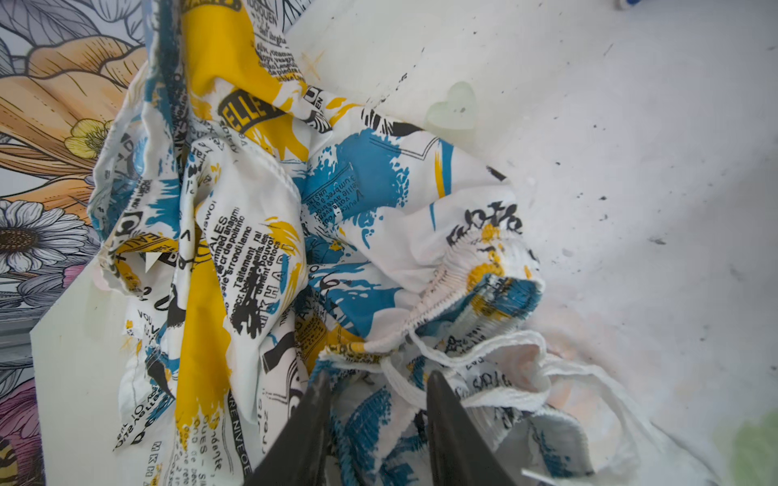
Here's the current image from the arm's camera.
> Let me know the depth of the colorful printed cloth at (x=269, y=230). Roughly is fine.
16cm
